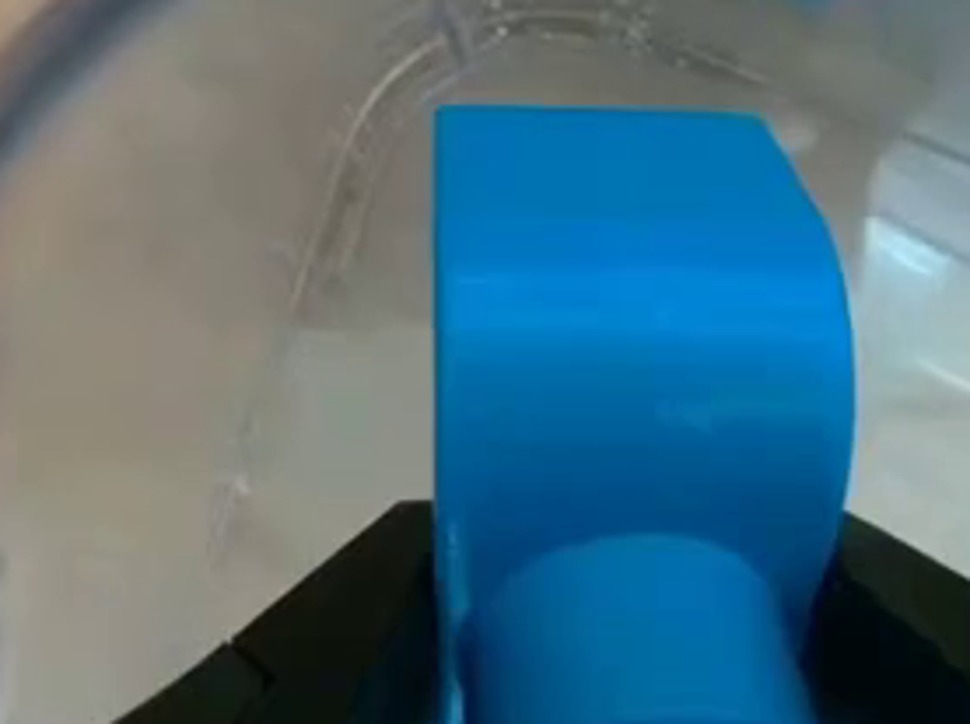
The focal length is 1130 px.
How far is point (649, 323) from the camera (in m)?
0.08
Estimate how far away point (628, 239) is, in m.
0.09
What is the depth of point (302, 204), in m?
0.15
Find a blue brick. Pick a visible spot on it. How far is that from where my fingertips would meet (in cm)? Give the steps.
Where the fingertips would meet: pixel (602, 544), depth ≈ 10.9 cm
Blue brick: pixel (635, 463), depth ≈ 8.3 cm
Forward = object depth − fingertip depth = 8.3 − 10.9 = -2.6 cm
Right of the fingertips ≈ 0.0 cm
Down from the fingertips ≈ -1.0 cm
Straight-line distance = √(forward² + right² + down²) = √((-2.6)² + 0.0² + (-1.0)²) = 2.8 cm
